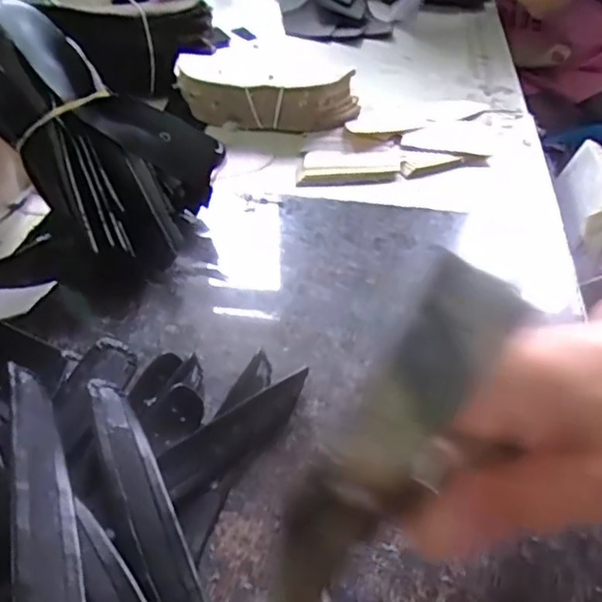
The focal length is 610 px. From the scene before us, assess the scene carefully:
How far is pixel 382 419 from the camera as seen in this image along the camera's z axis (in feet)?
0.471

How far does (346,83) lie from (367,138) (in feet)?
0.204

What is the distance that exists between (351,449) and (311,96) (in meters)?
0.451

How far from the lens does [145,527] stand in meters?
0.235

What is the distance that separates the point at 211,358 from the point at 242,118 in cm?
31.4

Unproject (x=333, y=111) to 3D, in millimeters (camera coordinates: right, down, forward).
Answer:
(30, -172, 550)

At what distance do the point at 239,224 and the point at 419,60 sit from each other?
0.398 meters

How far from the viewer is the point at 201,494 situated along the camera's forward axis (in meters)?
0.263

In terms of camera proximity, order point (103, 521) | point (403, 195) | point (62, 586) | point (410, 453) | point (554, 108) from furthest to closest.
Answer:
1. point (554, 108)
2. point (403, 195)
3. point (103, 521)
4. point (62, 586)
5. point (410, 453)

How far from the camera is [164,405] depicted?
0.930 ft

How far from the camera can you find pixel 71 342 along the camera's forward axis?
13.23 inches

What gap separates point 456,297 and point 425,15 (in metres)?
0.826

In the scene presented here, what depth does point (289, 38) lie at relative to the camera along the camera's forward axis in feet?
2.593

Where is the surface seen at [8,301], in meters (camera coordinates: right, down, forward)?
(-0.140, 0.000, 0.291)

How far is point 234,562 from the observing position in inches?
9.73

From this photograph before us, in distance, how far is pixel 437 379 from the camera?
13.8 centimetres

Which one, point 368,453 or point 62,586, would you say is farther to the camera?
point 62,586

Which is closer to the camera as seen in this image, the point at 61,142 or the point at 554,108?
the point at 61,142

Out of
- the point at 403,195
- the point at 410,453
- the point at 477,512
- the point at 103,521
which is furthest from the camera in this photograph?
the point at 403,195

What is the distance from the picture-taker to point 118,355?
29.7cm

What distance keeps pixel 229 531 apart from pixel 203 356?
10.2cm

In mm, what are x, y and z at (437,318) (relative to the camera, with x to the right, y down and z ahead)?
(31, 4, 140)

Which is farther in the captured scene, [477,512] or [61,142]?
[61,142]
